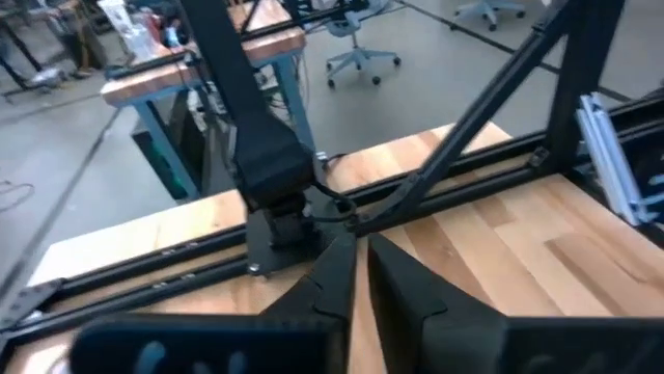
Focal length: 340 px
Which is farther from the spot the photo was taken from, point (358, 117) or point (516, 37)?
point (516, 37)
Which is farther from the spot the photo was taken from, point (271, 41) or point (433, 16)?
point (433, 16)
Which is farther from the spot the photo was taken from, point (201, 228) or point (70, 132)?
point (70, 132)
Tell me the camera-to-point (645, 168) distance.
0.46 m
